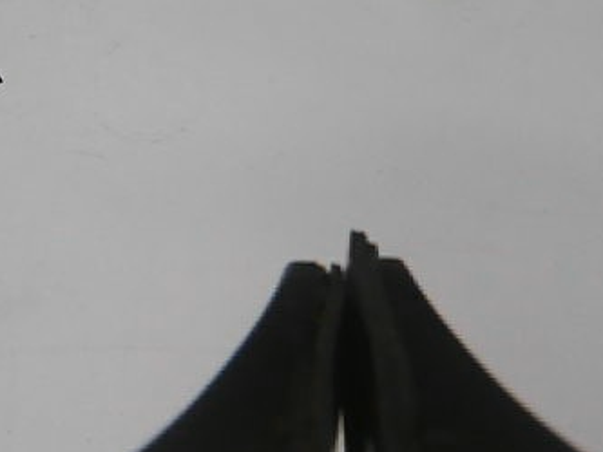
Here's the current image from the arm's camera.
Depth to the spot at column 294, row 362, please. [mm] 94 millimeters.
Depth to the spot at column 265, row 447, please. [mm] 77 millimeters.
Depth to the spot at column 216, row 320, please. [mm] 346 millimeters.
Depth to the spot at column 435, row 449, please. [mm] 75 millimeters.
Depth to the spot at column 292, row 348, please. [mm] 98 millimeters.
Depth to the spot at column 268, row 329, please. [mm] 103 millimeters.
